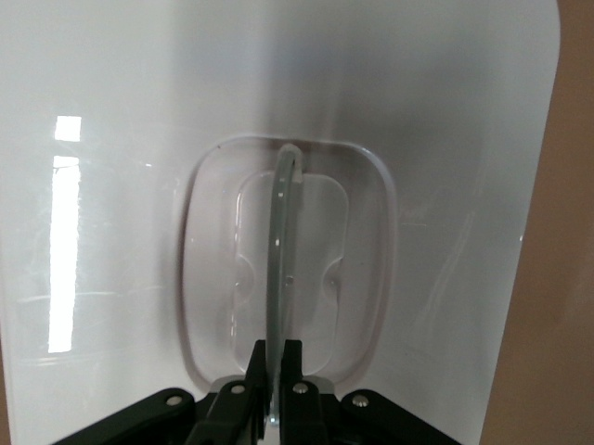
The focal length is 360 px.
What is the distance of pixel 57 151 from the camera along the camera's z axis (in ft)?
0.580

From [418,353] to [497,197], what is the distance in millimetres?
103

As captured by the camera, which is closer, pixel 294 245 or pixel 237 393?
pixel 237 393

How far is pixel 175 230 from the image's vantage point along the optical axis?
7.40 inches

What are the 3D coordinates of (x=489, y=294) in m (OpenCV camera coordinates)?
(0.115, 0.041, 0.218)

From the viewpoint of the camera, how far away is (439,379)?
21.9 centimetres

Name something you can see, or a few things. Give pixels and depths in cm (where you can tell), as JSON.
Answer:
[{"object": "lid", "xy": [121, 111], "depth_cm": 17.7}, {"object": "clear handle", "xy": [283, 240]}]

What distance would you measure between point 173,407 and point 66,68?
15.9 cm

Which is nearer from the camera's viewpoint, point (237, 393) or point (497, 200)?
point (237, 393)

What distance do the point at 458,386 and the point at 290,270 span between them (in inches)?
5.26

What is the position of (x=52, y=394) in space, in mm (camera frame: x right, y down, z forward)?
(-135, 92, 195)

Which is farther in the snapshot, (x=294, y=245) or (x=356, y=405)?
(x=294, y=245)

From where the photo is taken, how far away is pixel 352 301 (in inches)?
8.04

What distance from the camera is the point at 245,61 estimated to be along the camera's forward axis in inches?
6.92

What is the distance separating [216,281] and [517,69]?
0.197 metres

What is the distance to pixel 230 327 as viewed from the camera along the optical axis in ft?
0.640

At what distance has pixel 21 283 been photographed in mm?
184

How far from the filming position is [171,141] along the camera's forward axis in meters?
0.182
